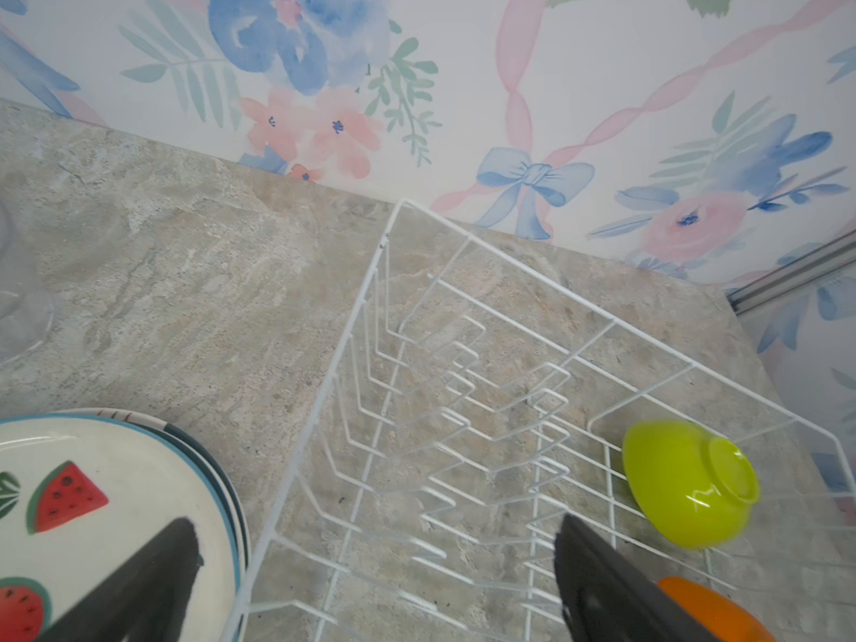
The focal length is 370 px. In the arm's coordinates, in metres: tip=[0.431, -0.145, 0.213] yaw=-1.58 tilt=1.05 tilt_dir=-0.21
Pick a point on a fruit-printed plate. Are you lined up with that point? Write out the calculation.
Fruit-printed plate: pixel (20, 524)
Going straight down, the gripper lands at: (280, 558)
Gap right in the picture ≈ -0.142 m
Gap up in the picture ≈ 0.014 m
Picture right, in the arm's axes = (cos(yaw), sin(yaw)) = (cos(-1.58), sin(-1.58)) = (-0.009, -1.000)
Picture up, in the arm's axes = (-sin(yaw), cos(yaw)) = (1.000, -0.009)
Move = gap right × picture right + gap up × picture up = -0.142 × (-0.009, -1.000) + 0.014 × (1.000, -0.009) = (0.015, 0.142) m
Target = tip + move = (0.431, -0.145) + (0.015, 0.142) = (0.446, -0.003) m
Distance to move = √(0.015² + 0.142²) = 0.143 m
Lined up (within 0.02 m)? 0.143 ≥ 0.02, so no
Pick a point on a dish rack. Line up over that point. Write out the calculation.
Dish rack: pixel (474, 409)
Going straight down, the gripper lands at: (280, 558)
Gap right in the picture ≈ 0.170 m
Gap up in the picture ≈ 0.116 m
Picture right, in the arm's axes = (cos(yaw), sin(yaw)) = (cos(-1.58), sin(-1.58)) = (-0.009, -1.000)
Picture up, in the arm's axes = (-sin(yaw), cos(yaw)) = (1.000, -0.009)
Move = gap right × picture right + gap up × picture up = 0.170 × (-0.009, -1.000) + 0.116 × (1.000, -0.009) = (0.114, -0.171) m
Target = tip + move = (0.431, -0.145) + (0.114, -0.171) = (0.545, -0.316) m
Distance to move = √(0.114² + (-0.171)²) = 0.206 m
Already lined up (within 0.02 m)? 0.206 ≥ 0.02, so no
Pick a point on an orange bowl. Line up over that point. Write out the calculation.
Orange bowl: pixel (723, 617)
Going straight down, the gripper lands at: (280, 558)
Gap right in the picture ≈ 0.318 m
Gap up in the picture ≈ -0.038 m
Picture right, in the arm's axes = (cos(yaw), sin(yaw)) = (cos(-1.58), sin(-1.58)) = (-0.009, -1.000)
Picture up, in the arm's axes = (-sin(yaw), cos(yaw)) = (1.000, -0.009)
Move = gap right × picture right + gap up × picture up = 0.318 × (-0.009, -1.000) + (-0.038) × (1.000, -0.009) = (-0.041, -0.318) m
Target = tip + move = (0.431, -0.145) + (-0.041, -0.318) = (0.390, -0.463) m
Distance to move = √((-0.041)² + (-0.318)²) = 0.321 m
Already lined up (within 0.02 m)? 0.321 ≥ 0.02, so no
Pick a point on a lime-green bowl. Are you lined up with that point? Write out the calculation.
Lime-green bowl: pixel (690, 475)
Going straight down, the gripper lands at: (280, 558)
Gap right in the picture ≈ 0.332 m
Gap up in the picture ≈ 0.054 m
Picture right, in the arm's axes = (cos(yaw), sin(yaw)) = (cos(-1.58), sin(-1.58)) = (-0.009, -1.000)
Picture up, in the arm's axes = (-sin(yaw), cos(yaw)) = (1.000, -0.009)
Move = gap right × picture right + gap up × picture up = 0.332 × (-0.009, -1.000) + 0.054 × (1.000, -0.009) = (0.051, -0.332) m
Target = tip + move = (0.431, -0.145) + (0.051, -0.332) = (0.482, -0.477) m
Distance to move = √(0.051² + (-0.332)²) = 0.336 m
Lined up (within 0.02 m)? 0.336 ≥ 0.02, so no
